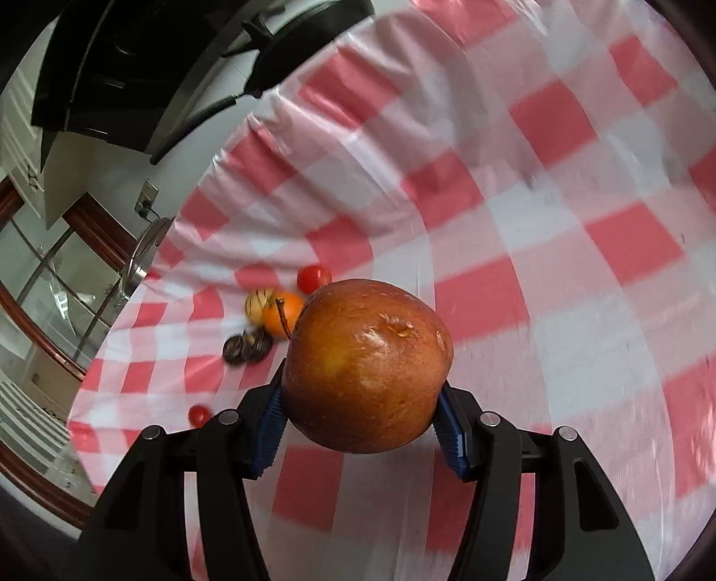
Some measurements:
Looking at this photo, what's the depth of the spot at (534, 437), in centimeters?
6.9 centimeters
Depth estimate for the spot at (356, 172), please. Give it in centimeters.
20.0 centimeters
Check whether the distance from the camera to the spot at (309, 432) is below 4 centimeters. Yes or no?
no
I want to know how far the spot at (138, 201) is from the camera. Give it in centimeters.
95.2 centimeters
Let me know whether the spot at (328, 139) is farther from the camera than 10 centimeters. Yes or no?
yes
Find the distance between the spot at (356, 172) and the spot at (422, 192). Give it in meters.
0.058 meters
